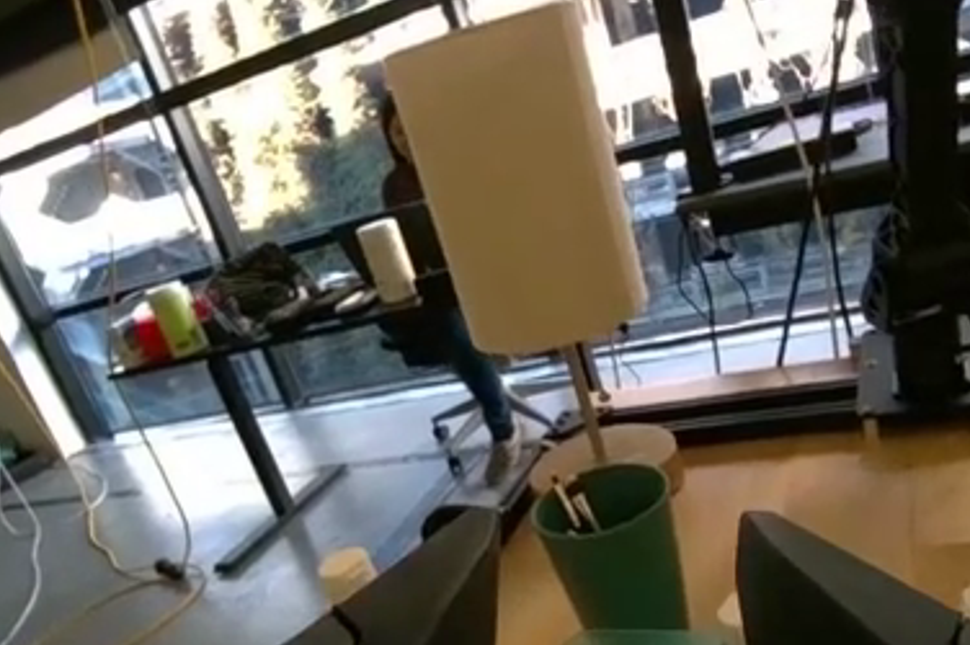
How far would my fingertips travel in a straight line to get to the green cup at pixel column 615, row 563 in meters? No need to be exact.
0.37 m
